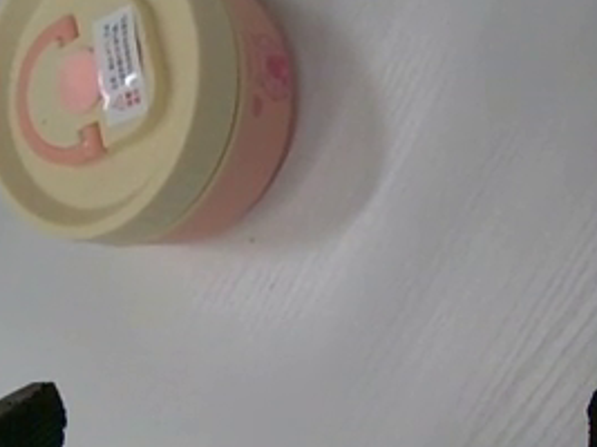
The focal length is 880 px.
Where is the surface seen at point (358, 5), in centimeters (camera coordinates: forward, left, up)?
(34.1, -2.4, 8.3)

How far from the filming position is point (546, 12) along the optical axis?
0.301 m

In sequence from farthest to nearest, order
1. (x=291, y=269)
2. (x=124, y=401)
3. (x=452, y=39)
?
(x=124, y=401) → (x=291, y=269) → (x=452, y=39)

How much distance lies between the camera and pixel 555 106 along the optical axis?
0.977 feet

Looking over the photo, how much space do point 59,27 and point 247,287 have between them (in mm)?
123

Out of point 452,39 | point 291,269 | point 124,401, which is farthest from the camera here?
point 124,401

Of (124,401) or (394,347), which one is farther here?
(124,401)

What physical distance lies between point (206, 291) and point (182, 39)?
0.372 feet

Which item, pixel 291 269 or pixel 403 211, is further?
pixel 291 269

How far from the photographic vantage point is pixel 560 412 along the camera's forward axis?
29.0 centimetres

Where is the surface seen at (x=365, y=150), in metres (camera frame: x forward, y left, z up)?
(0.336, -0.026, 0.027)

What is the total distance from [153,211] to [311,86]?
0.085m

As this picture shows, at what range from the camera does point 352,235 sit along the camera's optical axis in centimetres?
33.8

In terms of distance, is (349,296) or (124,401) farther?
(124,401)

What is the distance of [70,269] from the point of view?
0.418 metres

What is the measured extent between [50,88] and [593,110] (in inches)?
7.77

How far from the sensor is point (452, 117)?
1.044 feet

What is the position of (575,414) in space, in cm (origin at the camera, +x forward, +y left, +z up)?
(28.8, -9.4, -6.4)

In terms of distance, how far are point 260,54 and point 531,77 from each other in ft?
0.324

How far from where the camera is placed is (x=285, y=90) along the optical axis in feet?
1.130

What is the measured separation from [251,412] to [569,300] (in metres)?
0.139

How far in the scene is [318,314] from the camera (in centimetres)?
34.3

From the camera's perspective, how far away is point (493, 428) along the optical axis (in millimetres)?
303
